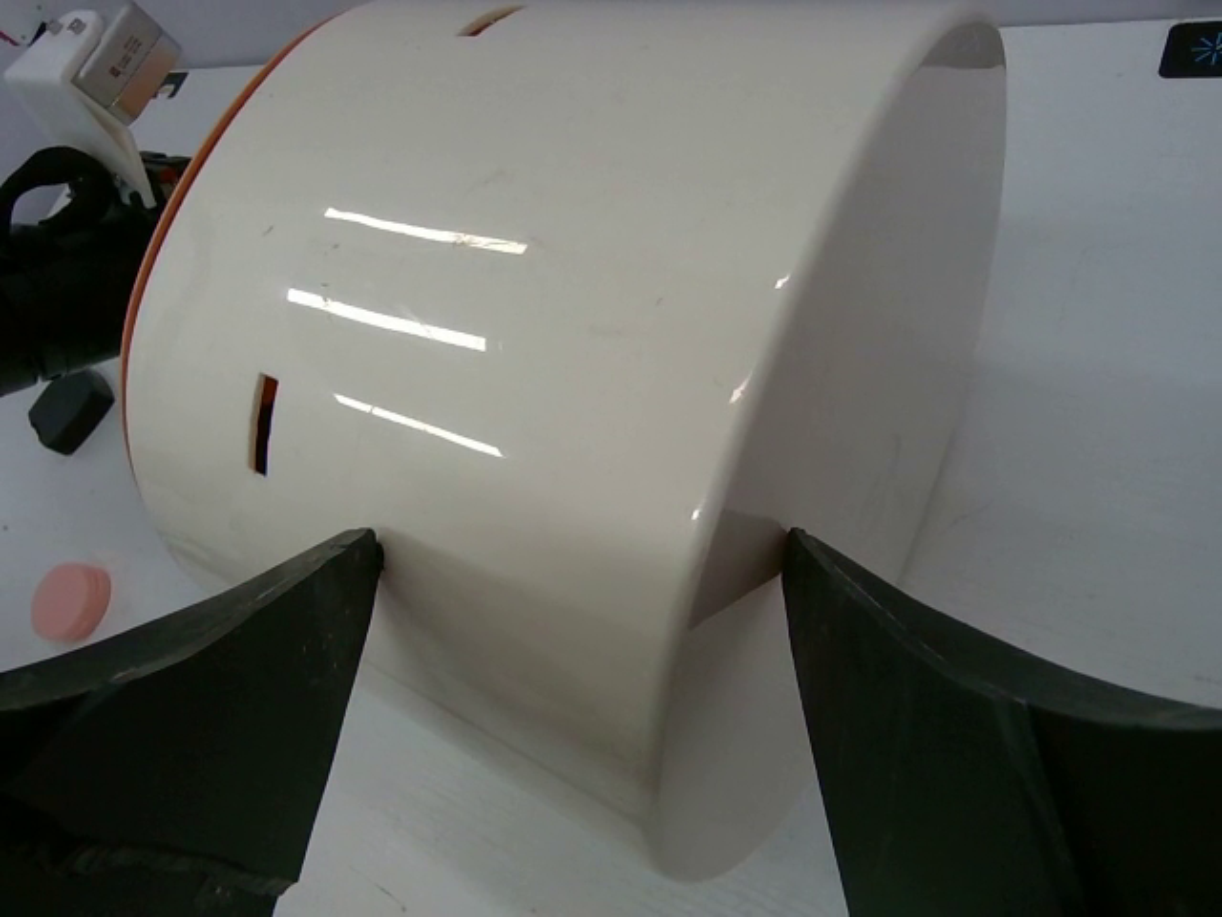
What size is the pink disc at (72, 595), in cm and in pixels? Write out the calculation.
Actual span ≈ 5.4 cm
Opposite edges: (63, 641), (78, 565)
Span in pixels = sqrt((78 - 63)^2 + (641 - 565)^2) = 77 px
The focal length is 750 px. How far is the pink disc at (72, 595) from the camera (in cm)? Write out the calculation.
Distance = focal length * actual span / span in pixels = 750 * 5.4 / 77 = 52.6 cm
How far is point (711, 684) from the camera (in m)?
0.134
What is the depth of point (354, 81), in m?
0.161
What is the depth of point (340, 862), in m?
0.388
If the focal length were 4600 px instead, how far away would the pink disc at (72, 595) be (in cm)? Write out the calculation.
Distance = focal length * actual span / span in pixels = 4600 * 5.4 / 77 = 322.6 cm
